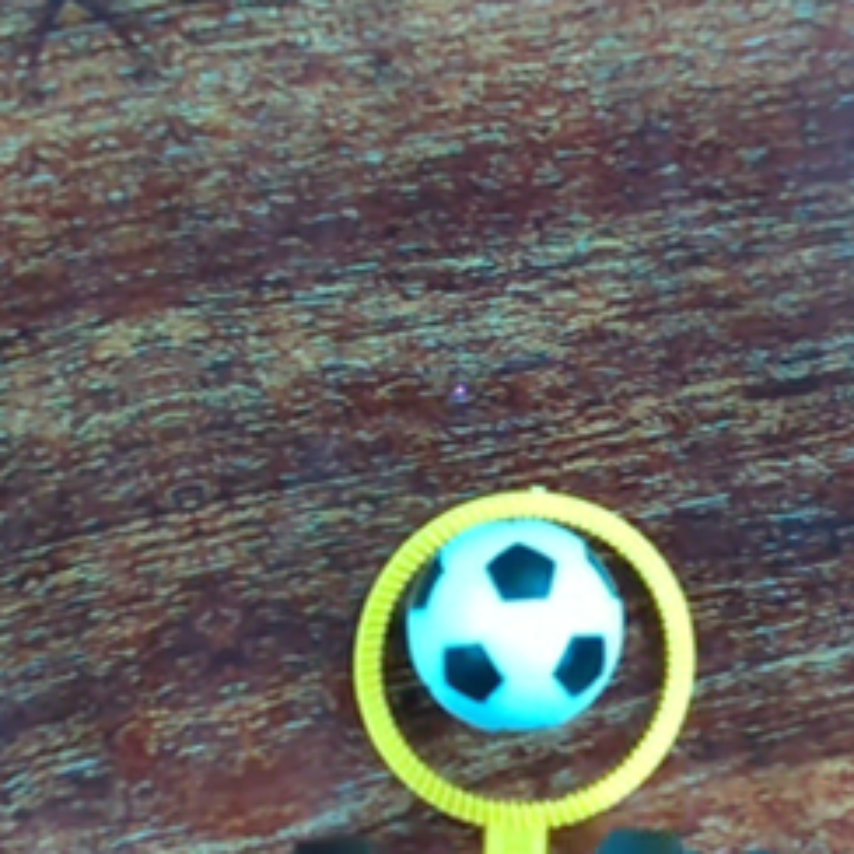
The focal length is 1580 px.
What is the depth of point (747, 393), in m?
0.276
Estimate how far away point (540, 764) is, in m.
0.276
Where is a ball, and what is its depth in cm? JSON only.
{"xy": [509, 603], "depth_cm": 24.2}
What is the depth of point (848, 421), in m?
0.277
